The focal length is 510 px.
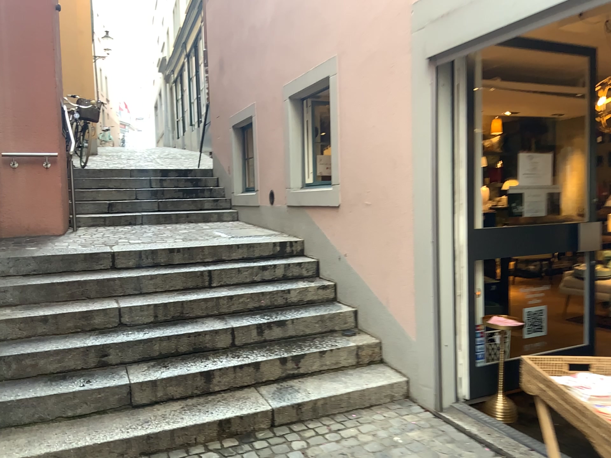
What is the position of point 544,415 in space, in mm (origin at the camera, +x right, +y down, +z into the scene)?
(894, 682, 1861)

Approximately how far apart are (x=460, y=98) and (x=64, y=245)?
3331mm

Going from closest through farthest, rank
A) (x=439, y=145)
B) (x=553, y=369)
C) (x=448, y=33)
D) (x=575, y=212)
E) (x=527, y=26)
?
(x=553, y=369) → (x=527, y=26) → (x=448, y=33) → (x=439, y=145) → (x=575, y=212)

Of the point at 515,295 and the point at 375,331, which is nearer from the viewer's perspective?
the point at 515,295

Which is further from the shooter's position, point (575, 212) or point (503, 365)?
point (575, 212)

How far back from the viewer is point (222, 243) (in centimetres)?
475

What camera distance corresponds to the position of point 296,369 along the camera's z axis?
346 cm

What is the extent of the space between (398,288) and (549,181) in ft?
4.12

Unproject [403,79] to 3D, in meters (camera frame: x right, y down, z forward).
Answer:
(0.68, -1.00, 3.36)

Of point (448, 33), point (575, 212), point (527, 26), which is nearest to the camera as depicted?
point (527, 26)

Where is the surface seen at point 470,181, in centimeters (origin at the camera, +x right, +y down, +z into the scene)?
(108, -31, 324)

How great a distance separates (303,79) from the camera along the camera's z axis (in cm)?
467

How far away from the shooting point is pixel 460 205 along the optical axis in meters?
3.19

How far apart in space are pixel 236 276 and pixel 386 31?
2.33 meters

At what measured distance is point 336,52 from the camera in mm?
4125

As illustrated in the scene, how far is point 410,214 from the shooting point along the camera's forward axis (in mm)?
3289

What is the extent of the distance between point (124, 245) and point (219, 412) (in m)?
2.02

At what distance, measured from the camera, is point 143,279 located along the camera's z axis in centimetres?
412

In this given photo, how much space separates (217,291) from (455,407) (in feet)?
6.55

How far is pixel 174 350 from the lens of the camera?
11.3 ft

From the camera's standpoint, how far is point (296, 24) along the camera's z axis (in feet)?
16.0

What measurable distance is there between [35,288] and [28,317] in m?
0.28

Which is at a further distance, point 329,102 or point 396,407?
point 329,102
